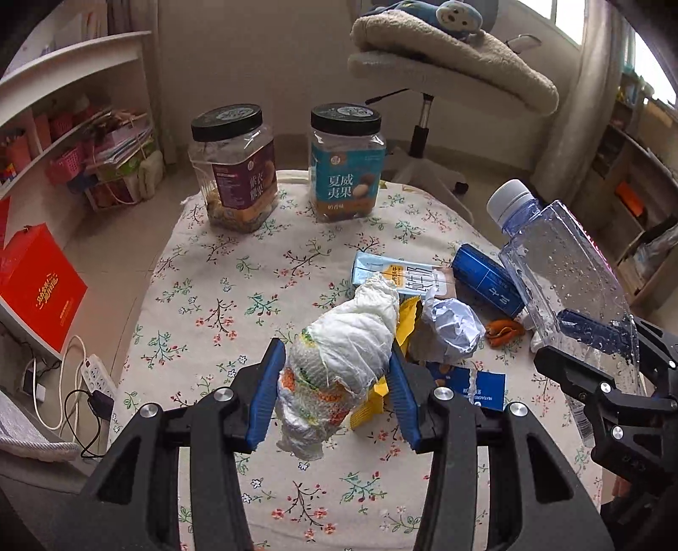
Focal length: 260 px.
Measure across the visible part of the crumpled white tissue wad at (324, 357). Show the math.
Physical size ≈ 3.7 cm
Endpoints: (296, 335), (369, 391)
Apparent size = √((369 - 296)² + (391 - 335)²) = 92 px
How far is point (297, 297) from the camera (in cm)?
29.5
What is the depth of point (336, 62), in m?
0.816
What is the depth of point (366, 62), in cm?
42.4
